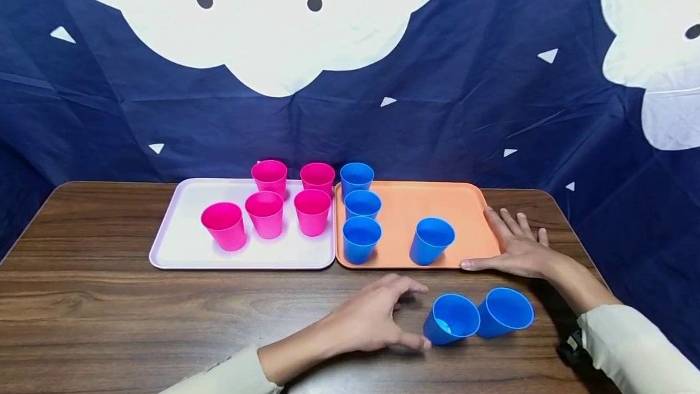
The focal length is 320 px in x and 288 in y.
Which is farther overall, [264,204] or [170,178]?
[170,178]

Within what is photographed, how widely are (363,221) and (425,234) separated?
98mm

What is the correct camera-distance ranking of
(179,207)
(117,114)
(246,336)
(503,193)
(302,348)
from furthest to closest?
(503,193) > (179,207) > (117,114) > (246,336) > (302,348)

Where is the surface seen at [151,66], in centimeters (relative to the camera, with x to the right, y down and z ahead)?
(-28.0, -20.2, 45.9)

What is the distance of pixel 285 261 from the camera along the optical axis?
0.54 m

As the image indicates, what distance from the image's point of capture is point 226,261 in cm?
53.2

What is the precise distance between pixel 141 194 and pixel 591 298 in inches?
30.31

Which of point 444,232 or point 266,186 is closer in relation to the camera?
point 444,232

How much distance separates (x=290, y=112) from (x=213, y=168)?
21.1 cm

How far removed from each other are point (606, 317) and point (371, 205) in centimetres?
34.7

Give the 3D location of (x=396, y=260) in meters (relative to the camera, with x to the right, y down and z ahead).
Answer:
(0.081, 0.124, 0.569)

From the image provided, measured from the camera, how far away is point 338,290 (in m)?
0.53

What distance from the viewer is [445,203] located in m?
0.67

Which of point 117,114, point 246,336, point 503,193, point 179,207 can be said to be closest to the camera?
point 246,336

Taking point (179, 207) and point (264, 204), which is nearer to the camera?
point (264, 204)

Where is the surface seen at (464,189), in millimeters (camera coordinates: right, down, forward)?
(241, -18, 693)

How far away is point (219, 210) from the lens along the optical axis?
1.619 feet

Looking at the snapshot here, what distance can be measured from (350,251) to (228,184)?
0.968 ft

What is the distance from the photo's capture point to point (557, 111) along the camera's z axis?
55.2 centimetres

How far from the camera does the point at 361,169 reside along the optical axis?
23.66 inches

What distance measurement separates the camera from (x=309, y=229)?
0.57 m

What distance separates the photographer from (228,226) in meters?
0.48

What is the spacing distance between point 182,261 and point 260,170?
0.692 feet
